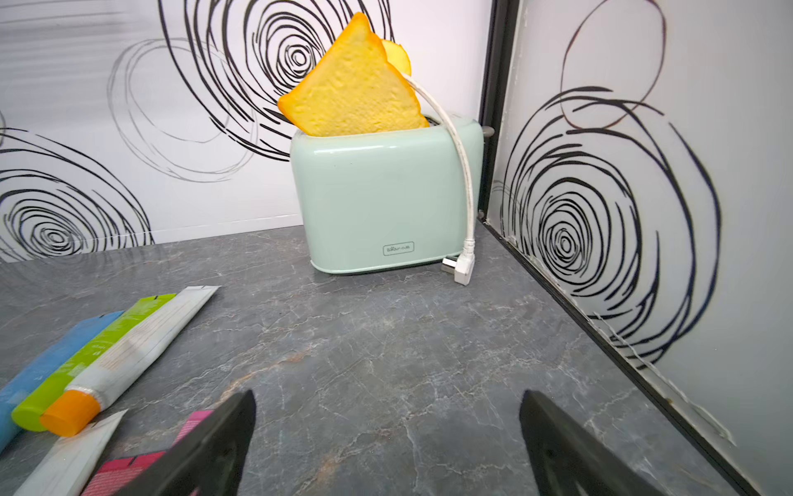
1. How much further along its pointing direction must the tool tip go to reach the level of the blue tube?
16.8 cm forward.
2. Which way to the blue tube from the tool tip, left or right?
Pretty sure it's left.
